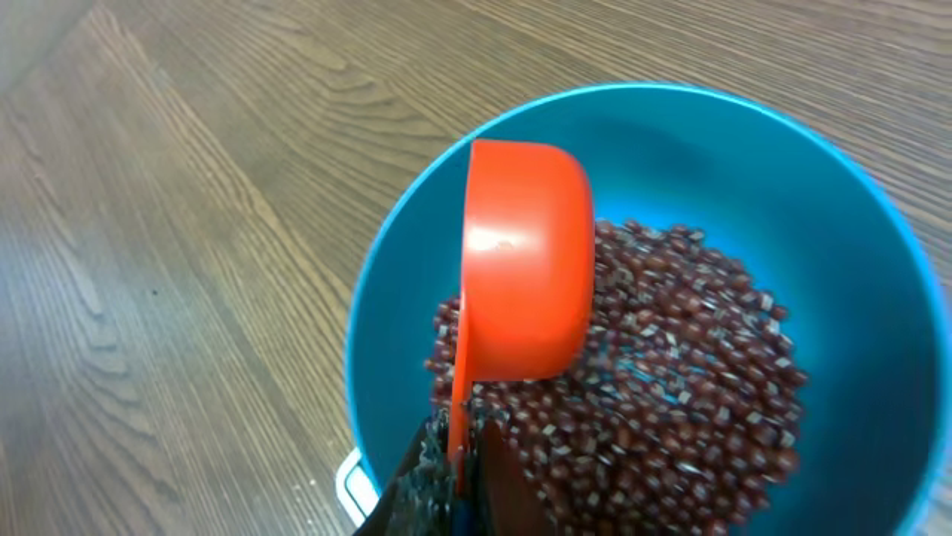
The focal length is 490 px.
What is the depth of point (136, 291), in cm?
38.4
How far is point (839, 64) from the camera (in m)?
0.247
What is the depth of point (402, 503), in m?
0.061
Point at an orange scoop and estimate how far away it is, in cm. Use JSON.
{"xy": [521, 268], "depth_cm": 10.1}
